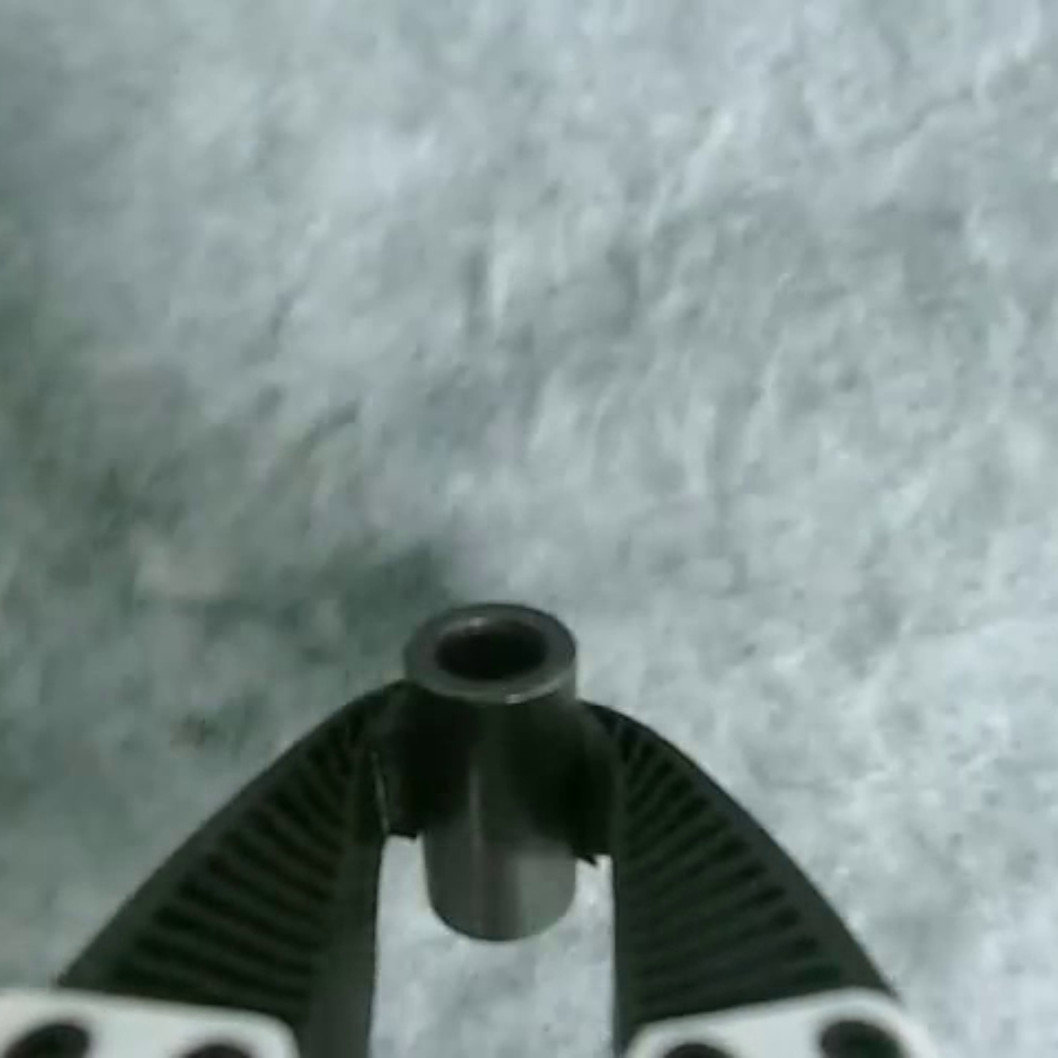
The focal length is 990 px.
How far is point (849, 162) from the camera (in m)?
0.122
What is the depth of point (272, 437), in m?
0.137
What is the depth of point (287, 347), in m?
0.135
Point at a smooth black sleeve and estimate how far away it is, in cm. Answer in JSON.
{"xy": [494, 805], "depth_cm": 10.9}
